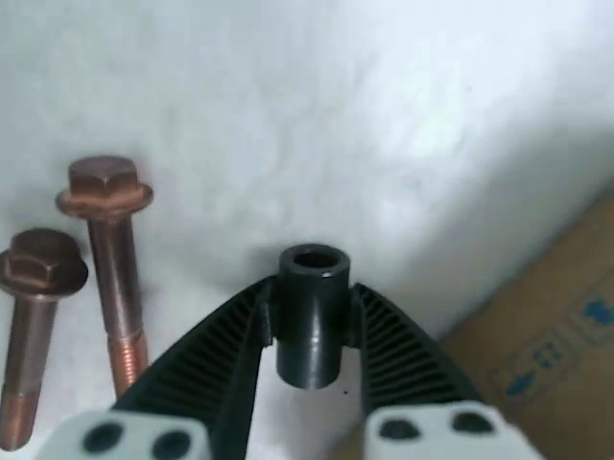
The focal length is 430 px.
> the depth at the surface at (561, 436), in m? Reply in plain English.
Approximately 0.096 metres.
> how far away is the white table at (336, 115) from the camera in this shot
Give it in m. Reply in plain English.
I'd say 0.102 metres.
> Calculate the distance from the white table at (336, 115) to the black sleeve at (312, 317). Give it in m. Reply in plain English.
Somewhere around 0.054 metres.
